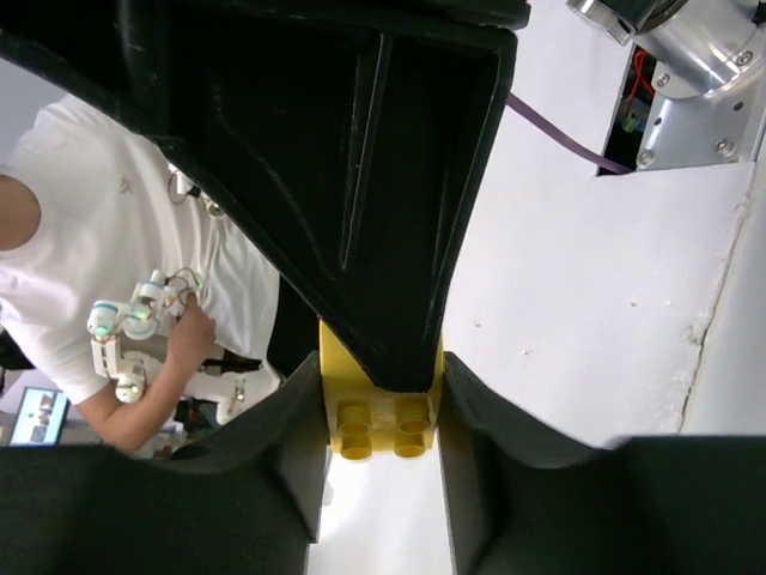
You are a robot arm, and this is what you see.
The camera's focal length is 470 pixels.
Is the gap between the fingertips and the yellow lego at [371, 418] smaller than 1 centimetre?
no
